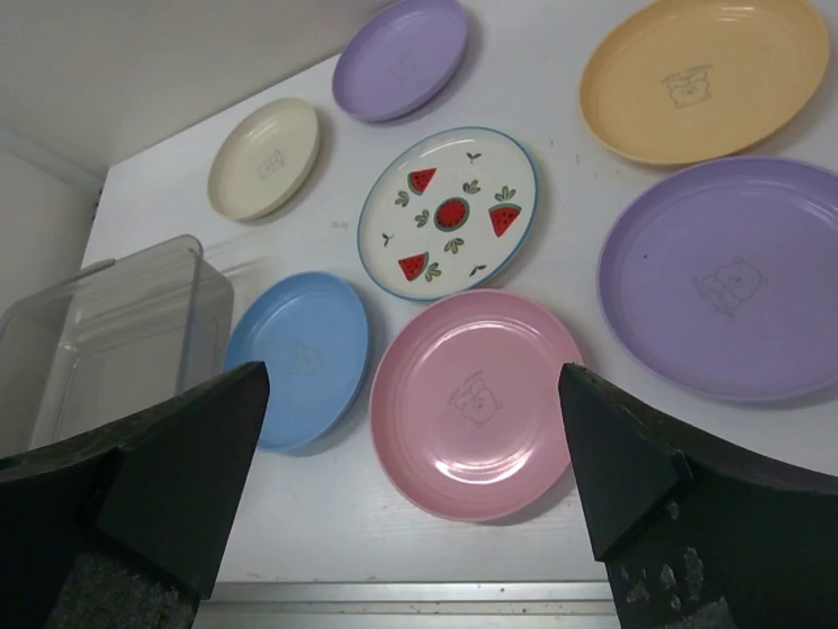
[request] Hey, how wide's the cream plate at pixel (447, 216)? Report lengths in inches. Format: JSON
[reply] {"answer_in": 8.2}
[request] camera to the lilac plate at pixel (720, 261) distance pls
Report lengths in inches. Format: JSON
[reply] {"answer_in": 16.0}
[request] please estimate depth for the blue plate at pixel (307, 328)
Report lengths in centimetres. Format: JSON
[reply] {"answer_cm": 57.8}
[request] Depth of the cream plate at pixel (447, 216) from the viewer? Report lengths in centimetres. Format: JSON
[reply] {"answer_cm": 54.8}
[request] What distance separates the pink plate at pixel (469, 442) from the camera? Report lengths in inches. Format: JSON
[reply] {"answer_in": 17.7}
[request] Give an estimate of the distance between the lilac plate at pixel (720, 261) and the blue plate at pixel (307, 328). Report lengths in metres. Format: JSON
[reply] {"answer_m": 0.412}
